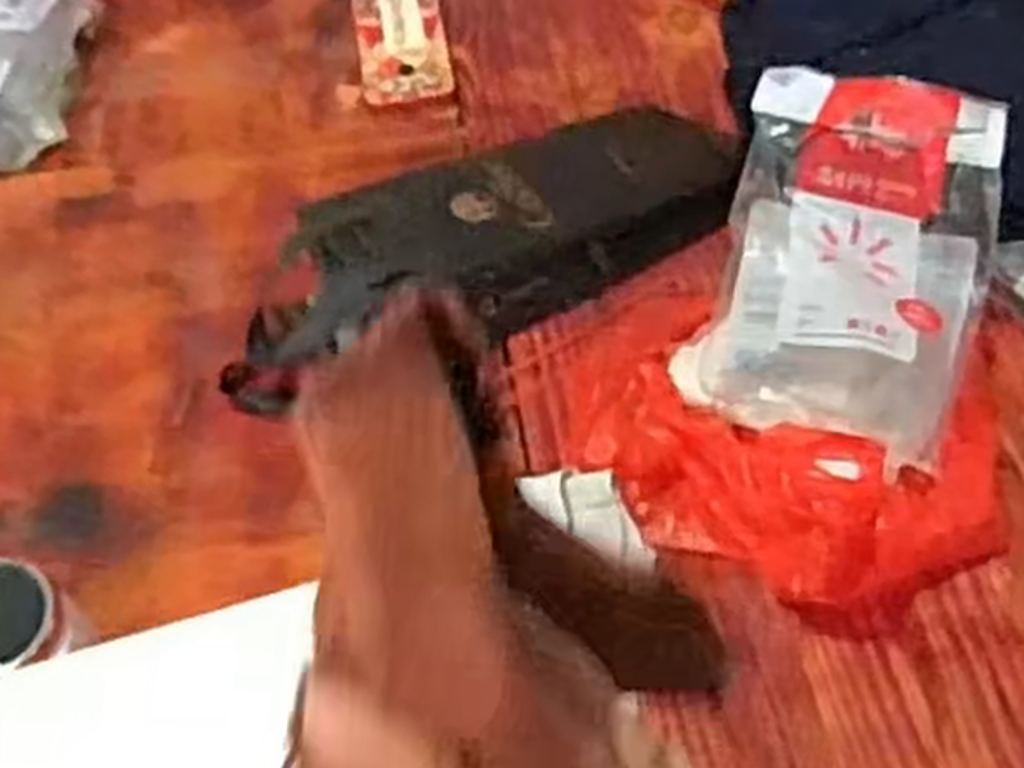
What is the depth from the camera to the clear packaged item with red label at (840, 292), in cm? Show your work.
Edges: (897, 77), (800, 428)
Physical size across the view ≈ 25.0 cm
Size in the image = √((897 - 800)² + (428 - 77)²) = 364 px
Focal length ≈ 1400 px
Depth = focal length · physical size / size in the image = 1400 · 25.0 / 364 = 96.2 cm
